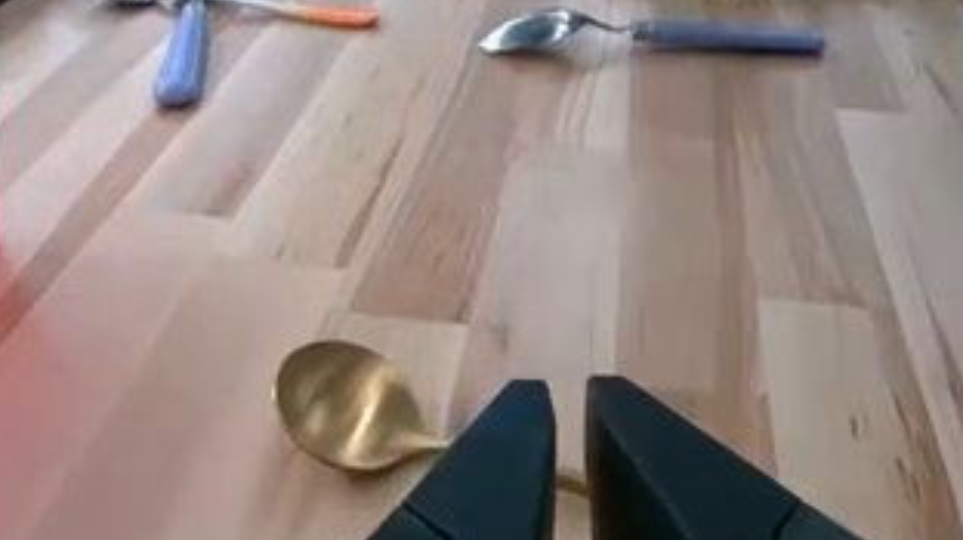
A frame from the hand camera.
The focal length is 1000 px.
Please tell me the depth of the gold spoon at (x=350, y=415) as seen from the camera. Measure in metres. 0.254m
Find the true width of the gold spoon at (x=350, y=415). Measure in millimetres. 32mm
